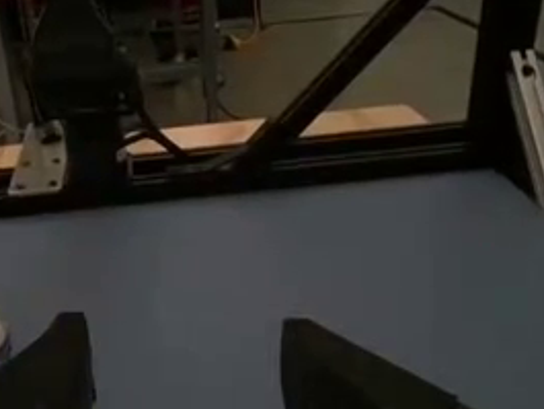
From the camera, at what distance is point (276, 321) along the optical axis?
17.77 inches

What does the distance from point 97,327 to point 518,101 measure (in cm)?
40.8

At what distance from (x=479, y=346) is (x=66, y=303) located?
0.273 meters

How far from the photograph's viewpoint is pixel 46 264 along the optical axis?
510mm

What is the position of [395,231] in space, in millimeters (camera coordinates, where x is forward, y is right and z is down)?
(559, 94, 22)

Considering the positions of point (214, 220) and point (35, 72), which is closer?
point (35, 72)

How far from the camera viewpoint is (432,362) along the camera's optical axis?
1.373 ft

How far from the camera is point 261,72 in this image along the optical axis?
139.55 inches

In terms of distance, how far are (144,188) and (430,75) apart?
2.970 m

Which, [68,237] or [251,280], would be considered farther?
[68,237]

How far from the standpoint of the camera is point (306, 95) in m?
0.612

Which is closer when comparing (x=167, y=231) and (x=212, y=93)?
(x=167, y=231)

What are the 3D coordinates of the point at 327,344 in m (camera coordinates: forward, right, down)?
(0.097, 0.007, 0.020)

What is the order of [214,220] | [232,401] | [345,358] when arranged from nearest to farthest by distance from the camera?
1. [345,358]
2. [232,401]
3. [214,220]

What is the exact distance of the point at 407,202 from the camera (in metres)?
0.603

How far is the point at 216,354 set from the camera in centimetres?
41.9

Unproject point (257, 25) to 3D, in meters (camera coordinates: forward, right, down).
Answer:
(4.239, -0.107, -1.105)

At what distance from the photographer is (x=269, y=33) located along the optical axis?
425.1 cm

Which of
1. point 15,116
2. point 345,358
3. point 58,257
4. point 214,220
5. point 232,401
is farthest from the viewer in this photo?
point 15,116

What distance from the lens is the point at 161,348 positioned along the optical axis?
0.421 meters

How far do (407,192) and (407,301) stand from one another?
169 millimetres

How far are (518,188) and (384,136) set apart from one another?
129 millimetres

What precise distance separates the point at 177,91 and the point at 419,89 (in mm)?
1130
